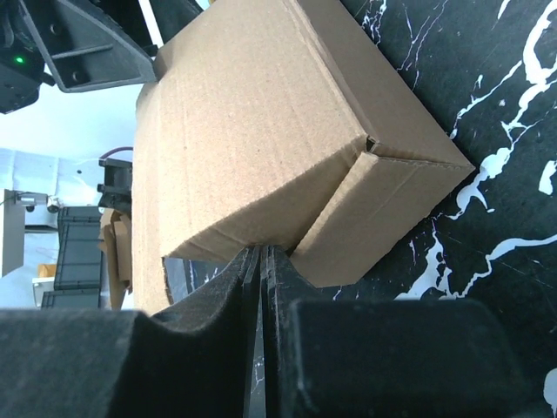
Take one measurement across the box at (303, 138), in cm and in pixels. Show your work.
Real span ~ 16.0 cm
Edge pixels: (134, 164), (433, 119)
Span in pixels = sqrt((433 - 134)**2 + (164 - 119)**2) = 302 px
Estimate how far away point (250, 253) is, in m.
0.131
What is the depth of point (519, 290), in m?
0.120
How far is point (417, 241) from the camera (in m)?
0.161
